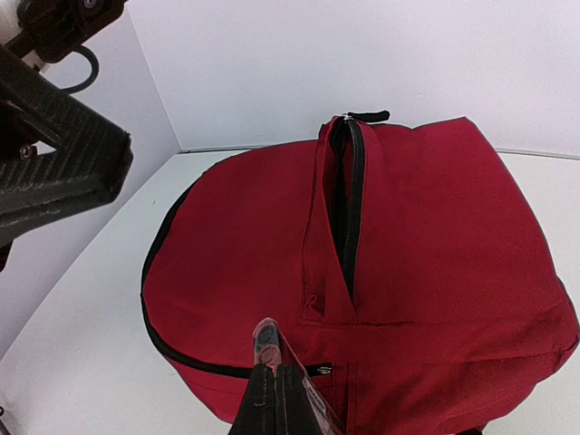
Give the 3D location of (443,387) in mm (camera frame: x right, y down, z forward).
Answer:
(115, 121, 181)

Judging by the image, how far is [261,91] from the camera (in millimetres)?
631

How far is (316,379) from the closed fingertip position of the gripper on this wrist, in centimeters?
12.9

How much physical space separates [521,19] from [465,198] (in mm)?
442

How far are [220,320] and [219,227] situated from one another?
0.10 metres

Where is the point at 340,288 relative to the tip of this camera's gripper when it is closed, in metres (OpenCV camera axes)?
(0.032, -0.009, 0.088)

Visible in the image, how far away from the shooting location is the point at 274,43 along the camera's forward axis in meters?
0.55

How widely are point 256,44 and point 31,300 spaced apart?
66.4 centimetres

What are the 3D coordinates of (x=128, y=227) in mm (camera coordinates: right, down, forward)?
(-305, 17, 563)

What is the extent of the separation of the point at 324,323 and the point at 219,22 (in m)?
0.61

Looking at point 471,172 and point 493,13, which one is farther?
point 493,13

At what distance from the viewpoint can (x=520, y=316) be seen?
0.16m

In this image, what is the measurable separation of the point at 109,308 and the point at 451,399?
0.45m

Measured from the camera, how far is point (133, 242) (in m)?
0.52

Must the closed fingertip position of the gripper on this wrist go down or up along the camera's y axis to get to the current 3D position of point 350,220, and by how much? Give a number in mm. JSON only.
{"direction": "up", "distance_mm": 50}

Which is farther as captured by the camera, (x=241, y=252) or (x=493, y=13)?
(x=493, y=13)

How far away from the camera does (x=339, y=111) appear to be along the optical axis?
60.7 cm

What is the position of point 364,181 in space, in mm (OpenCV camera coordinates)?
(57, -26, 215)

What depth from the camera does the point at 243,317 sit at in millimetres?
222

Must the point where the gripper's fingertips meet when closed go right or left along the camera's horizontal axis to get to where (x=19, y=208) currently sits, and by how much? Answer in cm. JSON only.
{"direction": "left", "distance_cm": 6.4}

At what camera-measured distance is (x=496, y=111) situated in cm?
48.0

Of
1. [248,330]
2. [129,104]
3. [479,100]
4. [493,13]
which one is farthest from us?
[129,104]

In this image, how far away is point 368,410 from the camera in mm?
197

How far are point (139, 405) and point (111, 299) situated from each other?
19.2 cm

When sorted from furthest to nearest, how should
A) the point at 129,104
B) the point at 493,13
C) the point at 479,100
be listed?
1. the point at 129,104
2. the point at 479,100
3. the point at 493,13

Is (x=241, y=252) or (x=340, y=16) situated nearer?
(x=241, y=252)

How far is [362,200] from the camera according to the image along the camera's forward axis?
0.673 ft
